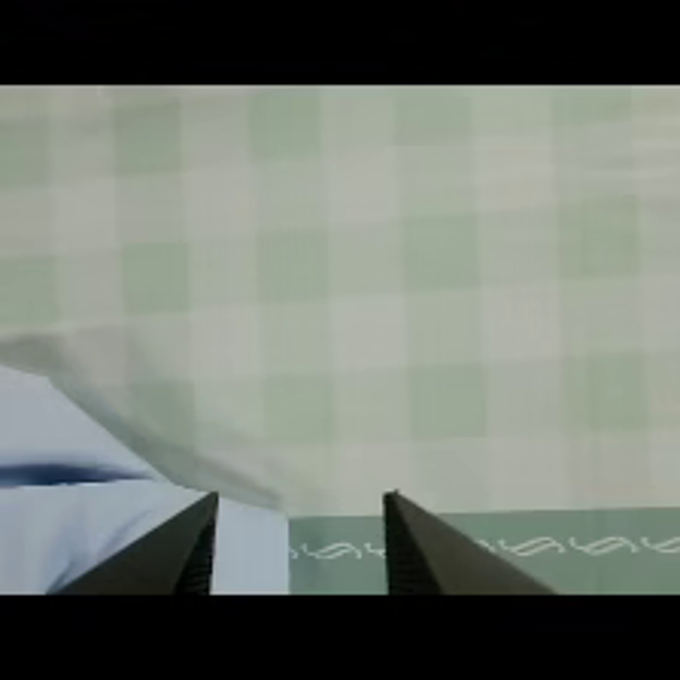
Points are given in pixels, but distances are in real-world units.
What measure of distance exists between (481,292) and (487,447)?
0.272ft

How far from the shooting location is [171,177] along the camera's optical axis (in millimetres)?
398

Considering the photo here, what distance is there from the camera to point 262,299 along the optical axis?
1.281ft

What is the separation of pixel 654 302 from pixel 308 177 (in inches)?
7.62

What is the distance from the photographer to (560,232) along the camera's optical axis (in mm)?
367

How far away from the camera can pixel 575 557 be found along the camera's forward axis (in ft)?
1.190

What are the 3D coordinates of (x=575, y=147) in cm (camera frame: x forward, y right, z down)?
(36.6, 14.7, -12.2)

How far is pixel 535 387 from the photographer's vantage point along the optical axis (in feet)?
1.207

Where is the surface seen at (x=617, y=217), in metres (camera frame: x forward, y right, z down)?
(0.363, 0.168, -0.084)

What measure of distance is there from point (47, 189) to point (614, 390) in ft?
1.104

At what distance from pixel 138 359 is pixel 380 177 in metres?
0.171

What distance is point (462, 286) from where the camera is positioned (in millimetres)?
374

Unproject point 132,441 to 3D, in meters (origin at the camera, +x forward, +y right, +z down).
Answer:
(0.402, -0.094, 0.036)

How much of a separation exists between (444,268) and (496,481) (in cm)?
11.7

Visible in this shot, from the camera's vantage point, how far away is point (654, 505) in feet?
1.181

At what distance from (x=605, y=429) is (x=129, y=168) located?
29.9 centimetres

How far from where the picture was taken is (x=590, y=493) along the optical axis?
1.191 ft

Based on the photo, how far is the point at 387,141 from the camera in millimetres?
380
